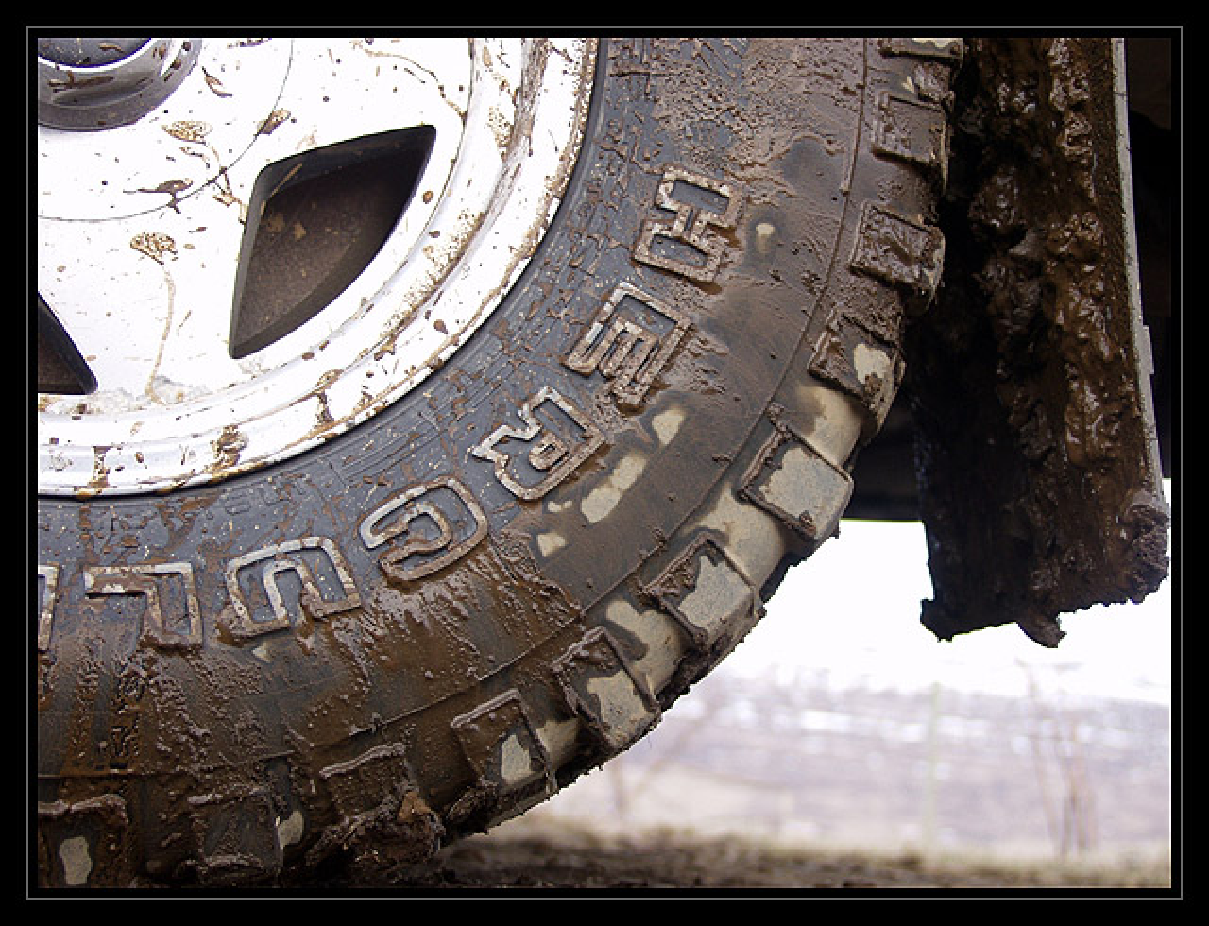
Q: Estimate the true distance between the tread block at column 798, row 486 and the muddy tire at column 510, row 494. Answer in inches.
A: ~5.1 in
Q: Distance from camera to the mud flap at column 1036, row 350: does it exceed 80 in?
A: Nope
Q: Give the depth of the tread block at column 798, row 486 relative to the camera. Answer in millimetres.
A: The depth is 813 mm.
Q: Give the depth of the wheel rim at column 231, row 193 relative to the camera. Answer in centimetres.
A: That's 86.2 cm.
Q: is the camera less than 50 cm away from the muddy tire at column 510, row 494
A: Nope
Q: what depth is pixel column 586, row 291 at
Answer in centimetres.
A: About 82.4 cm from the camera.
